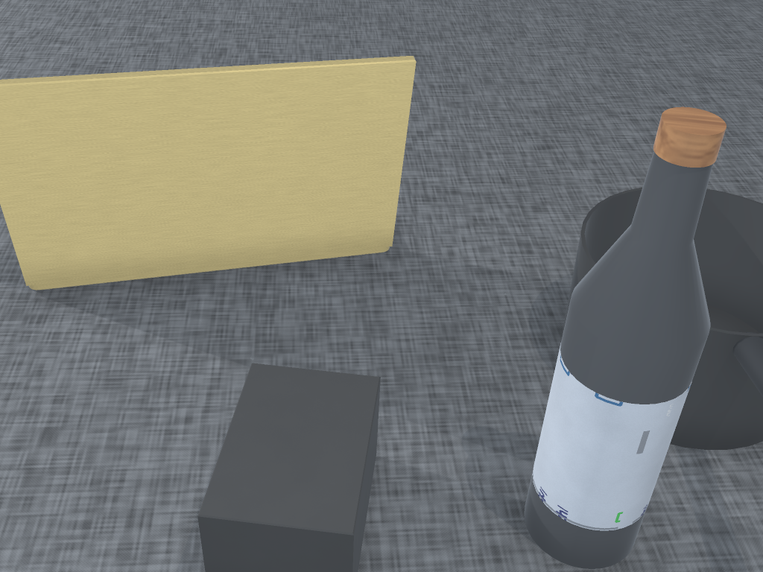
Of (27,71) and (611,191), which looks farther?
(27,71)

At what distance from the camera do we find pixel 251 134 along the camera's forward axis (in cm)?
69.5

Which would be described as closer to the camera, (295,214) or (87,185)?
(87,185)

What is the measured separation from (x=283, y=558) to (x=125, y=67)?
0.862 m

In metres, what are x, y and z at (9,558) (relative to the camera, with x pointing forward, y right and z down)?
(0.545, -0.238, 0.174)

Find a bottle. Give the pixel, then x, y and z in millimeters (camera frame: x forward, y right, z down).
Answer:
(627, 360), at (451, 130, 40)

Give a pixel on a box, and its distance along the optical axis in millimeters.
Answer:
(293, 474), 509 millimeters

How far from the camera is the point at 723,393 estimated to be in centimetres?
60.8

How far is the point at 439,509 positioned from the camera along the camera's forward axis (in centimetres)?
59.0

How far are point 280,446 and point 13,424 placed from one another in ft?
0.788

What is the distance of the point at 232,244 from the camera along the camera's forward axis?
780mm

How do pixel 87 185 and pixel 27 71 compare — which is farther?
pixel 27 71

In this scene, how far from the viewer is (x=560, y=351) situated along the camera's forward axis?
499 millimetres

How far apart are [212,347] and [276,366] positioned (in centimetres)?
14.9

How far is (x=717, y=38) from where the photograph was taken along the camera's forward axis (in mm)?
1351

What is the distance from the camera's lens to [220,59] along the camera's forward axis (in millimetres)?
1200

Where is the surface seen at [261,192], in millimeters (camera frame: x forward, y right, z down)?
(743, -104, -81)

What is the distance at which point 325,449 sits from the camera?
0.525 metres

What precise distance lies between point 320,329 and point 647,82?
70.6cm
